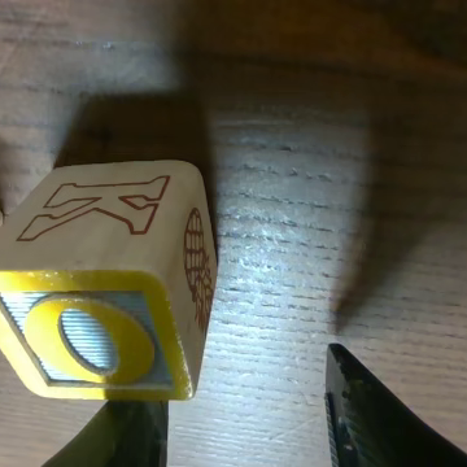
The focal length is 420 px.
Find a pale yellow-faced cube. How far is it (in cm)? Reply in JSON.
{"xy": [88, 278], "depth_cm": 5.5}
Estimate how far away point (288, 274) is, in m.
0.09
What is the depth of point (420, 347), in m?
0.10
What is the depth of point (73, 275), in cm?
5.5
